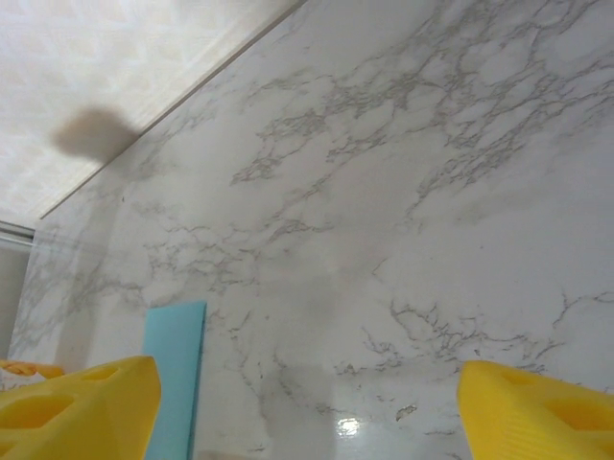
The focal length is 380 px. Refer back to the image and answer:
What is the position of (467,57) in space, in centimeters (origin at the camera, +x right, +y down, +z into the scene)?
(11.0, -12.0, 25.7)

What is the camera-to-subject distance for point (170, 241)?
0.42 m

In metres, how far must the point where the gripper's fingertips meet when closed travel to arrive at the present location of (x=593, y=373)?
0.15

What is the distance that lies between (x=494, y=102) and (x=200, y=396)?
0.32 m

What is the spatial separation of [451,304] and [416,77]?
168 mm

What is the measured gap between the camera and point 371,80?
305 millimetres

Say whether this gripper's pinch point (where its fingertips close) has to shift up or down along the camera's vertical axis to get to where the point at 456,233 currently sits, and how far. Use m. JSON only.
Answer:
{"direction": "up", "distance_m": 0.036}

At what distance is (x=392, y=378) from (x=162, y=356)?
0.795ft

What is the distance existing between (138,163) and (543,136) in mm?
485

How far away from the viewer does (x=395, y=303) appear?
239 millimetres

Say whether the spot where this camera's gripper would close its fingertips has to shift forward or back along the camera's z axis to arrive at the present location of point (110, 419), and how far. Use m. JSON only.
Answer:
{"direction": "back", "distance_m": 0.020}

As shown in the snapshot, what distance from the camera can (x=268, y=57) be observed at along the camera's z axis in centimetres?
40.5

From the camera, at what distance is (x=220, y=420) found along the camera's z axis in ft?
0.98

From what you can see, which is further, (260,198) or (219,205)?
(219,205)

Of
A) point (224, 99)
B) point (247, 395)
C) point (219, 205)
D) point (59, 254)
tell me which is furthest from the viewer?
point (59, 254)

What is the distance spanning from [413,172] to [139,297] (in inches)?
13.04

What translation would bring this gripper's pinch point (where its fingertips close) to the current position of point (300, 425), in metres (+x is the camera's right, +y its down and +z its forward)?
(-0.005, 0.095, 0.162)

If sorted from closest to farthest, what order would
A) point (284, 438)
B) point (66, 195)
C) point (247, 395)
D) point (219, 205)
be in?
point (284, 438)
point (247, 395)
point (219, 205)
point (66, 195)

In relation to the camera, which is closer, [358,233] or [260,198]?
[358,233]

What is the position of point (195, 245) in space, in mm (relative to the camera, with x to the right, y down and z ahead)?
(-114, 13, 387)

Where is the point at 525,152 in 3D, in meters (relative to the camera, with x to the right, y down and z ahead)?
(0.126, -0.046, 0.217)

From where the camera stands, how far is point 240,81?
424 millimetres

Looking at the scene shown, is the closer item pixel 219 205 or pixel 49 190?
pixel 219 205

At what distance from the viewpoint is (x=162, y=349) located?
1.220 feet

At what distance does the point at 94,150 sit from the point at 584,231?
0.61m

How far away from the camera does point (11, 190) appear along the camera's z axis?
63.3 centimetres

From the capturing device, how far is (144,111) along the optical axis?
51.1cm
